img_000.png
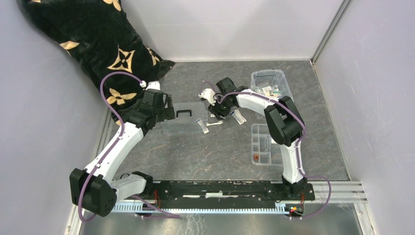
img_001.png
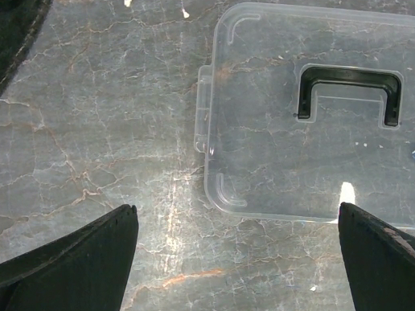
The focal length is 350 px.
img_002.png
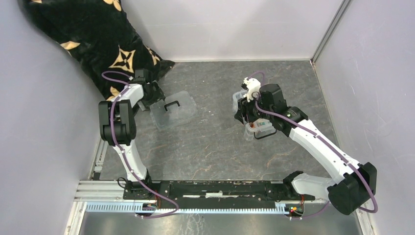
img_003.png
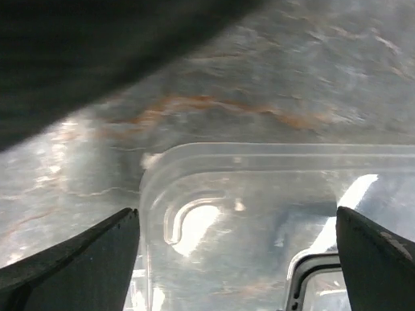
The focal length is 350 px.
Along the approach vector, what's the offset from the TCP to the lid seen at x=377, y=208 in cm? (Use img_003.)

approx. 2.2 cm

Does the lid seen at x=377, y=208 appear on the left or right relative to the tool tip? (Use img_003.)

right

